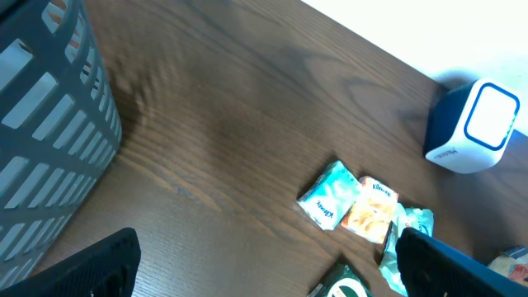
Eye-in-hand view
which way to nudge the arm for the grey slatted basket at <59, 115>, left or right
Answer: left
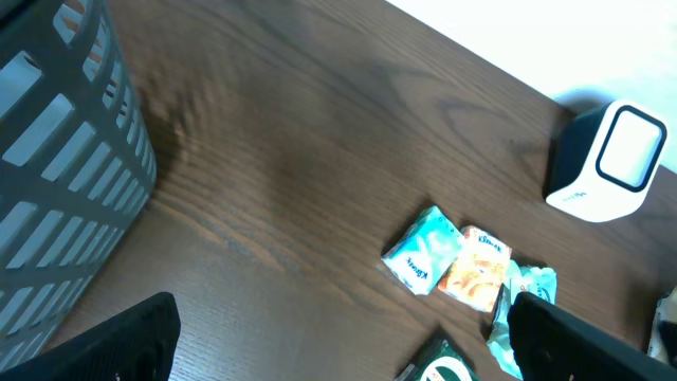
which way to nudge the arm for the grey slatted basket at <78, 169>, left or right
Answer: left
